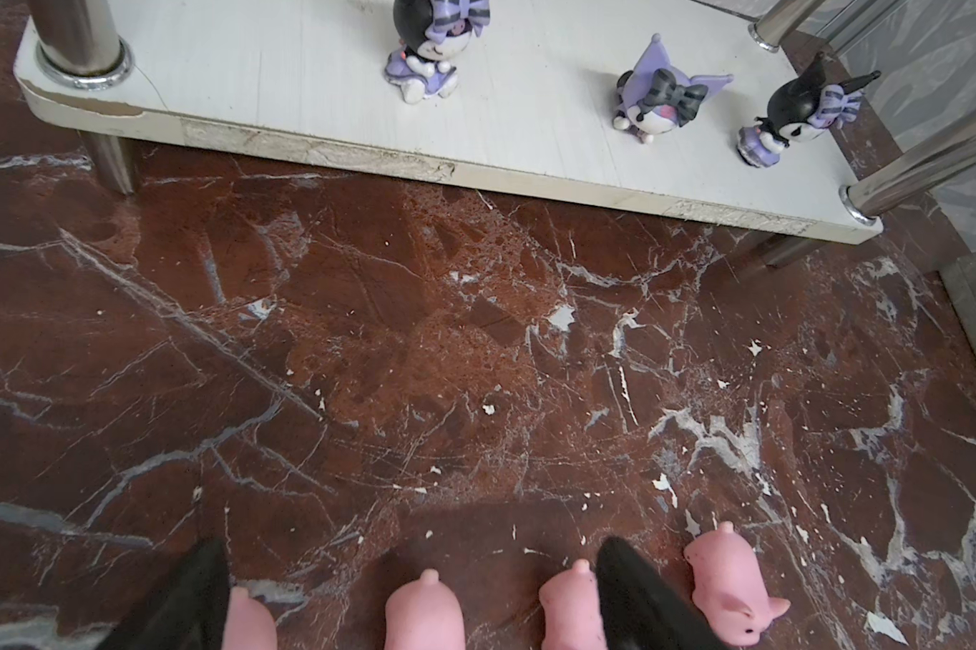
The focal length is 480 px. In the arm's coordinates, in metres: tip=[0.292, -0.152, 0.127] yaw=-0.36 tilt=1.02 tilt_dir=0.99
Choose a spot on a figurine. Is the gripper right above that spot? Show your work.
Figurine: pixel (442, 13)
Going straight down, the gripper lands at: (314, 582)
Gap right in the picture ≈ 0.013 m
Gap up in the picture ≈ 0.180 m
Picture right, in the arm's axes = (cos(yaw), sin(yaw)) = (cos(-0.36), sin(-0.36)) = (0.936, -0.352)
Picture up, in the arm's axes = (-sin(yaw), cos(yaw)) = (0.352, 0.936)
Move = gap right × picture right + gap up × picture up = 0.013 × (0.936, -0.352) + 0.180 × (0.352, 0.936) = (0.076, 0.164) m
New position = tip + move = (0.292, -0.152) + (0.076, 0.164) = (0.368, 0.012) m
Length of the move = √(0.076² + 0.164²) = 0.181 m
Lined up (within 0.02 m)? 0.181 ≥ 0.02, so no
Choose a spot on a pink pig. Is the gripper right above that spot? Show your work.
Pink pig: pixel (733, 597)
Going straight down, the gripper lands at: (314, 582)
Gap right in the picture ≈ 0.190 m
Gap up in the picture ≈ -0.008 m
Picture right, in the arm's axes = (cos(yaw), sin(yaw)) = (cos(-0.36), sin(-0.36)) = (0.936, -0.352)
Picture up, in the arm's axes = (-sin(yaw), cos(yaw)) = (0.352, 0.936)
Move = gap right × picture right + gap up × picture up = 0.190 × (0.936, -0.352) + (-0.008) × (0.352, 0.936) = (0.175, -0.074) m
New position = tip + move = (0.292, -0.152) + (0.175, -0.074) = (0.467, -0.226) m
Length of the move = √(0.175² + (-0.074)²) = 0.190 m
Lined up (within 0.02 m)? 0.190 ≥ 0.02, so no
